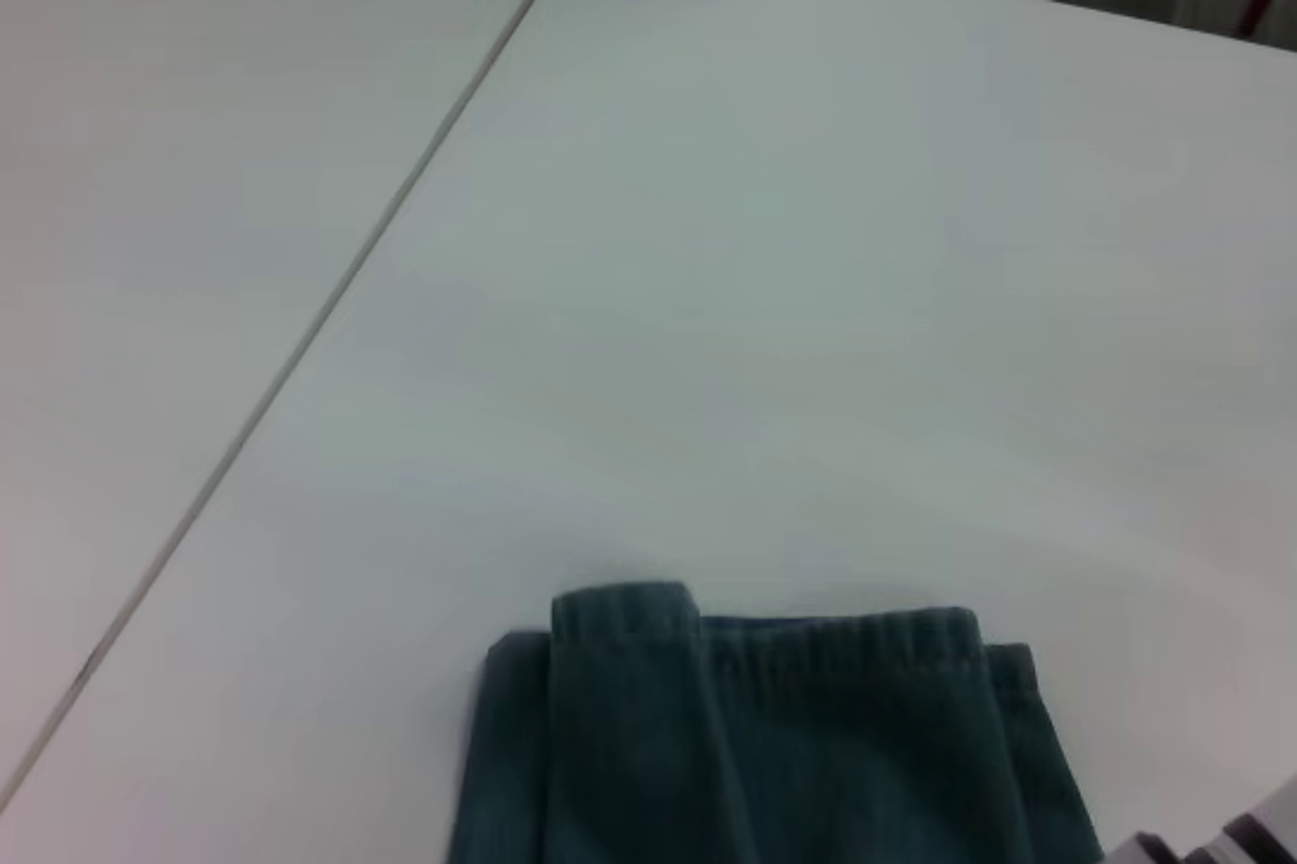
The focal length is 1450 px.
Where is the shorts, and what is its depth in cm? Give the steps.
Position in the image: (774, 760)
Opposite edges: (467, 741), (1057, 741)
Span in pixels = 1057 - 467 = 590 px
Real span ~ 19.1 cm
Distance from the camera = focal length * real span / span in pixels = 1450 * 19.1 / 590 = 46.9 cm
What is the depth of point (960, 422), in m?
0.561
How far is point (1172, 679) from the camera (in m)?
0.491
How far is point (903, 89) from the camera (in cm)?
67.8
